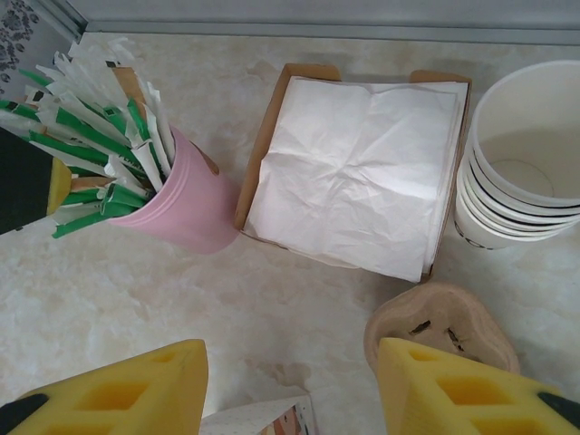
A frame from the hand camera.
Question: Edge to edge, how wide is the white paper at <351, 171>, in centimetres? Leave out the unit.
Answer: 19

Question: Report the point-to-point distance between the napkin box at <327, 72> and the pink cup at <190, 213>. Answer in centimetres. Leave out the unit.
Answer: 23

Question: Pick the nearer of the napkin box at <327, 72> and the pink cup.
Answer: pink cup

